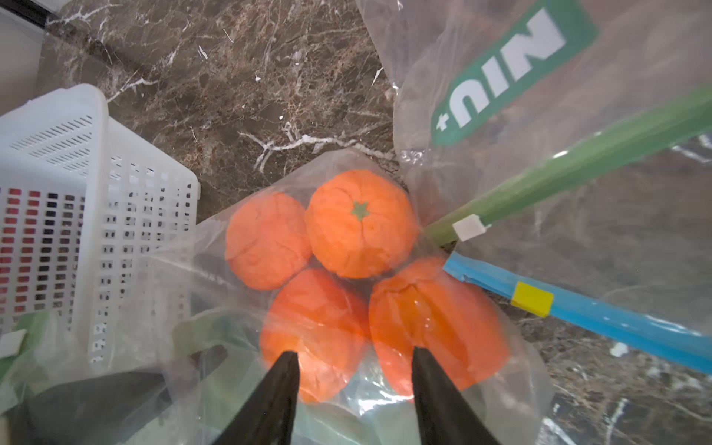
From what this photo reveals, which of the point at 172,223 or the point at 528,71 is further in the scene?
the point at 172,223

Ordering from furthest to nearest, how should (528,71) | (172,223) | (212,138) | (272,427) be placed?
(212,138) > (172,223) > (528,71) > (272,427)

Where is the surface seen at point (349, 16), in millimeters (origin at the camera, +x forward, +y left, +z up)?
(229, 6, 176)

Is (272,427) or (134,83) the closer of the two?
(272,427)

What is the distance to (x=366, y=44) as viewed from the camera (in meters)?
0.220

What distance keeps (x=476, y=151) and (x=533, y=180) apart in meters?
0.094

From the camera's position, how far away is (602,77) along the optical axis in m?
0.156

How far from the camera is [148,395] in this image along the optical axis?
13.5cm

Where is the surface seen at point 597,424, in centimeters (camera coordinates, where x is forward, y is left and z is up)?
(14.2, -13.9, -10.8)

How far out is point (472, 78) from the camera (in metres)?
0.184

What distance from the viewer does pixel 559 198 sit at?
6.22 inches

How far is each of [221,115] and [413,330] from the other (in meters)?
0.288

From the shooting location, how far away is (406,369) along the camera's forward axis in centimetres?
13.2

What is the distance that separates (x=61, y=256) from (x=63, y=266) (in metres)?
0.014

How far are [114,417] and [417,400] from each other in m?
0.150

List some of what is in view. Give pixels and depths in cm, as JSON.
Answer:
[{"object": "green zip", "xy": [577, 161], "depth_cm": 8.4}, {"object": "blue zip", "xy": [616, 323], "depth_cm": 10.3}]

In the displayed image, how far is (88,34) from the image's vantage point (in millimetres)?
420

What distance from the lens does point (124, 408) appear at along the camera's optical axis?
126mm
